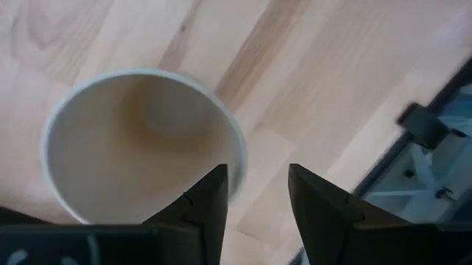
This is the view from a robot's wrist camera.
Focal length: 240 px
**Question:** how much further does the gripper need to advance to be level with the tan handled cup
(in inches)
**Answer:** 3.3 inches

**Question:** What lateral offset do the fingertips have to make up to be aligned with the tan handled cup (inches)?
**Answer:** left: 3.4 inches

